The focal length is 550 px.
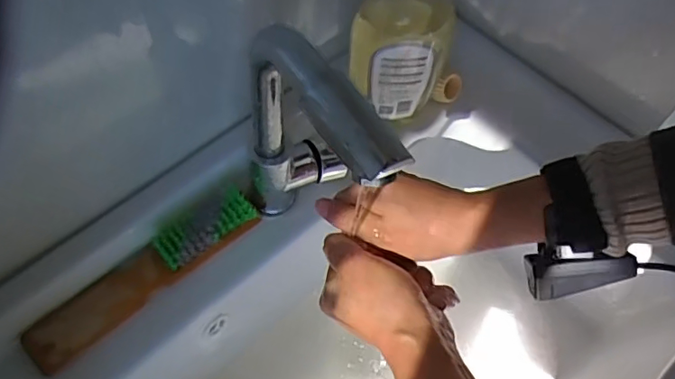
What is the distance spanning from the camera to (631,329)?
1.695ft

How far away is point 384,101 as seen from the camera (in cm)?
51.2

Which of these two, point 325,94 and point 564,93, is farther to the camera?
point 564,93

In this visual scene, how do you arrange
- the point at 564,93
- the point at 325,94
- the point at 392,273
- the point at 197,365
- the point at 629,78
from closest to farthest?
the point at 325,94, the point at 392,273, the point at 197,365, the point at 564,93, the point at 629,78

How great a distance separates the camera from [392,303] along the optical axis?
1.132ft

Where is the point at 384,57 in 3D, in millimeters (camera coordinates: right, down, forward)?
(40, -111, 461)

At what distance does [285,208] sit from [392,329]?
0.197 m

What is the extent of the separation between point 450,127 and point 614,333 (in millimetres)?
259

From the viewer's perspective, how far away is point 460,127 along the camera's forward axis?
584 mm

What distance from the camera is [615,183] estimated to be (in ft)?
1.088

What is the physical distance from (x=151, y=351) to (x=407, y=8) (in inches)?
13.94

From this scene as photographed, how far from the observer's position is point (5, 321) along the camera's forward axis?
0.427 m

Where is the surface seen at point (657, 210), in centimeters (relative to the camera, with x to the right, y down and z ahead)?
(19.1, 1.3, 32.7)

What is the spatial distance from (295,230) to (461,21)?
0.949ft

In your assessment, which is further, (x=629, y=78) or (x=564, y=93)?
(x=629, y=78)

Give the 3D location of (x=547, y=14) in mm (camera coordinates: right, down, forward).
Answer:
(267, -222, 696)

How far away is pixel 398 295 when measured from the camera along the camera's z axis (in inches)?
13.75

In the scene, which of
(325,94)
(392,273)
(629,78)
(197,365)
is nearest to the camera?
(325,94)

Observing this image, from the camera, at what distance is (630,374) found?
51.0 centimetres

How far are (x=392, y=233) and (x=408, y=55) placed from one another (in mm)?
166

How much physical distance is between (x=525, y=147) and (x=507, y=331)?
0.646 feet

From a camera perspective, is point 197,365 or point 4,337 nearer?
point 4,337

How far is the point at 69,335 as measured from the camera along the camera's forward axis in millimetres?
433
